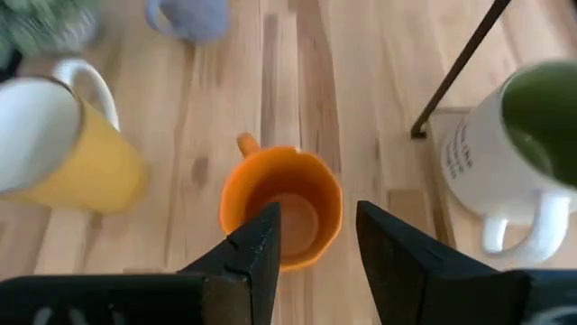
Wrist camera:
### Is nudging the blue-grey mug located at column 196, row 17 to the right in the camera frame the way to close the gap between it and the gripper?
yes

### Suppose the picture is rotated 180 degrees. Which side of the gripper would the blue-grey mug located at column 196, row 17 then be on, right or left?
right

### In a y-up frame laid over the photo, is the y component of the offset vector from the orange mug located at column 281, row 175 toward the blue-grey mug located at column 196, row 17 positive or negative?
positive

